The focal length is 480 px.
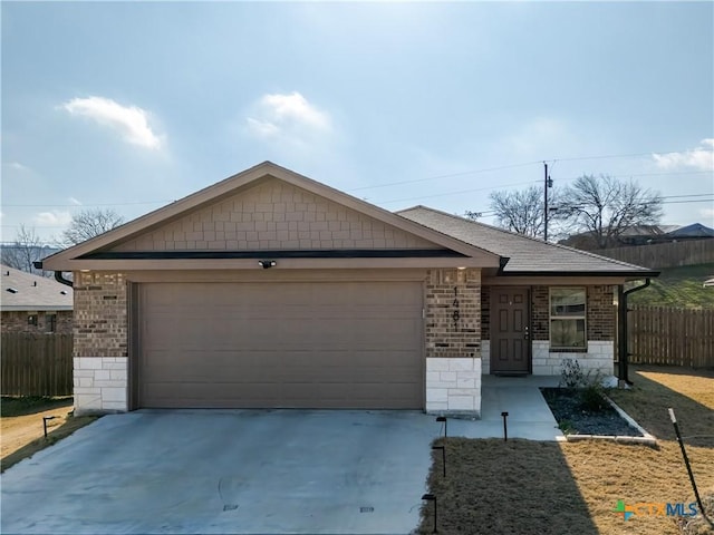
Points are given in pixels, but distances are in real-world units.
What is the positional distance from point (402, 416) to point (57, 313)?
54.0 feet

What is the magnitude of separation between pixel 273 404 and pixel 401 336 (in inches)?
97.5

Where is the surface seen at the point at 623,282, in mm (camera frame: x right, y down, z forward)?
(6197, 351, 11164)

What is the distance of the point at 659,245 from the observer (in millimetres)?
34781

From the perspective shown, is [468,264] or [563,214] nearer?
[468,264]

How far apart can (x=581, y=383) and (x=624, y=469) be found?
468cm

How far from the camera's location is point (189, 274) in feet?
27.3

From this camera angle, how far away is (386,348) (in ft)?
26.7

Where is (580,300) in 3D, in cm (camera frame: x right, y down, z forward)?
(540, 79, 1158)

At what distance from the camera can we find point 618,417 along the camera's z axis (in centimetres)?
796

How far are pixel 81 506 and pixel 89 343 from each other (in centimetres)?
395

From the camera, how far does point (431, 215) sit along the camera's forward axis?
1539cm

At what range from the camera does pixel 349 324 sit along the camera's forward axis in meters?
8.22

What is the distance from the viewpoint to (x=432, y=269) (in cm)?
798

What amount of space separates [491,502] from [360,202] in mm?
4740

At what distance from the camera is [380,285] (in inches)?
324

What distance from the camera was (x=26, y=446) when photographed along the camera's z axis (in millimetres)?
6973

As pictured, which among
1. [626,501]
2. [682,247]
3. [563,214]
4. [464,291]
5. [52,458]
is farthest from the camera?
[563,214]

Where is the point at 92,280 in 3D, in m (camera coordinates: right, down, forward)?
(-4.61, 0.22, 8.34)

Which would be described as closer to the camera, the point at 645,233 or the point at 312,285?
the point at 312,285

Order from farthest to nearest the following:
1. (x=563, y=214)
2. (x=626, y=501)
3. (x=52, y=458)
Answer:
(x=563, y=214) → (x=52, y=458) → (x=626, y=501)

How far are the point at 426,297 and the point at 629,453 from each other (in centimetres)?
355

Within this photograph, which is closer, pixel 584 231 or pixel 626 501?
pixel 626 501
